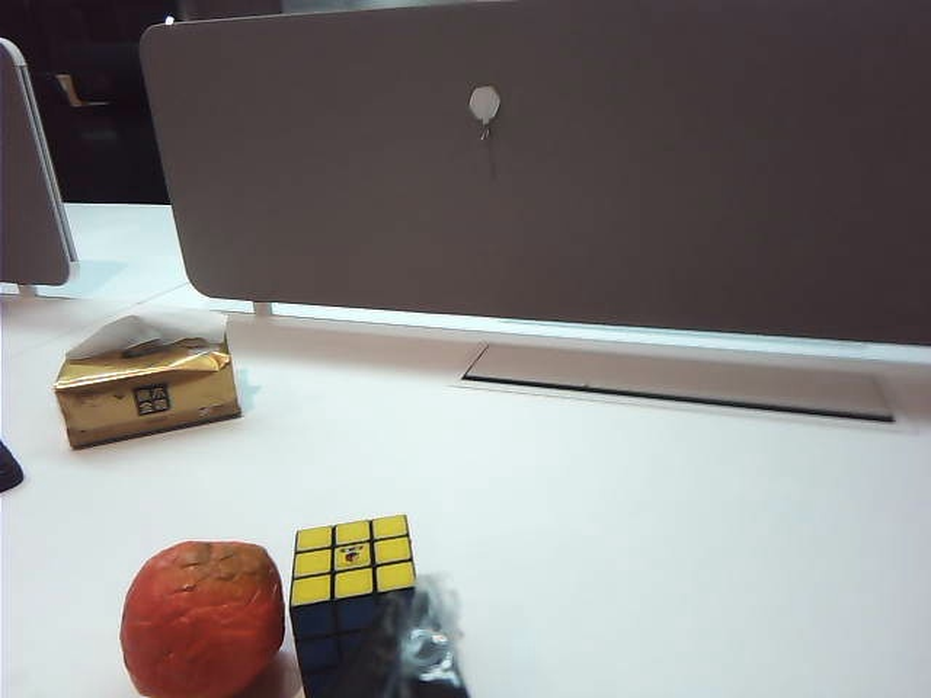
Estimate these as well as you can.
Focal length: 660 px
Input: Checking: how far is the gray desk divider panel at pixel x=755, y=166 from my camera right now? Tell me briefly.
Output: I'd estimate 606mm.
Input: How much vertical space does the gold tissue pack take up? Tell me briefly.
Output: Its top is 81mm up.
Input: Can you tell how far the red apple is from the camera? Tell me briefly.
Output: About 282mm from the camera.
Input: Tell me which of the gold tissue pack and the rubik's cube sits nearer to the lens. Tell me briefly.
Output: The rubik's cube is nearer the lens.
